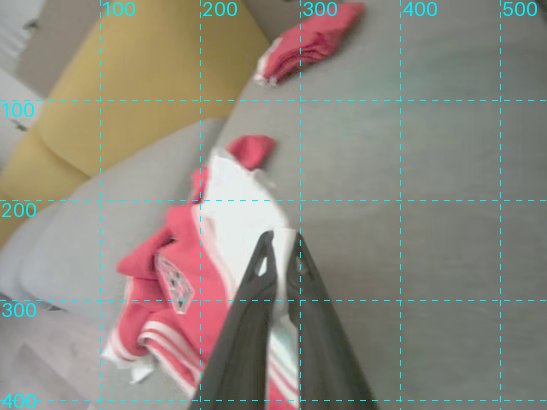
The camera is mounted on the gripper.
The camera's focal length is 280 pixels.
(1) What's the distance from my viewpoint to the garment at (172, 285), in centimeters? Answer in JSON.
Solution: {"answer_cm": 24.5}
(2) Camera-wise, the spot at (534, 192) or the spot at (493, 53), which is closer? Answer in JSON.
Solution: {"answer": "spot at (534, 192)"}
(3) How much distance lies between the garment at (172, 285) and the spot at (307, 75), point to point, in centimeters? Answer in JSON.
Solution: {"answer_cm": 36.9}
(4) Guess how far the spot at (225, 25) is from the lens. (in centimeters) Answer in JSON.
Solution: {"answer_cm": 76.0}
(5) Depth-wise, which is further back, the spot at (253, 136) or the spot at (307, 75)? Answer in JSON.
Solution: {"answer": "spot at (307, 75)"}
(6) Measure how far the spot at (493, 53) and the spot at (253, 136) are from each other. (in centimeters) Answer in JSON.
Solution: {"answer_cm": 26.7}
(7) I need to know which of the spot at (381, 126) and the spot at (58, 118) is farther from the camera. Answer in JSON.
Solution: {"answer": "spot at (58, 118)"}
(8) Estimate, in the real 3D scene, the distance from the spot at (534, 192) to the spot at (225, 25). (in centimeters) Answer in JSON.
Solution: {"answer_cm": 80.9}
